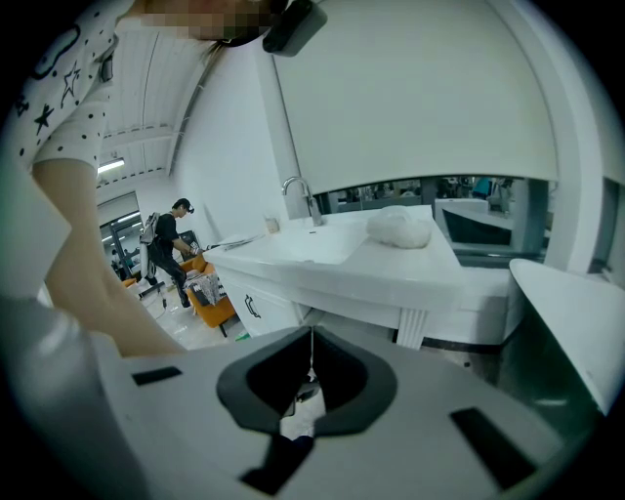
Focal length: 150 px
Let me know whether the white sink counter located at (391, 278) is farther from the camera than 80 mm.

Yes.

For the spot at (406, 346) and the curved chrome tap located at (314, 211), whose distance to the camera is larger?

curved chrome tap located at (314, 211)

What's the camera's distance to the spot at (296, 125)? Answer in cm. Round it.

82

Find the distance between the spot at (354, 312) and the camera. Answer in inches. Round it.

12

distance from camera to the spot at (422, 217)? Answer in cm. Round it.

46

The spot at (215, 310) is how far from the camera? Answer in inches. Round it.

38

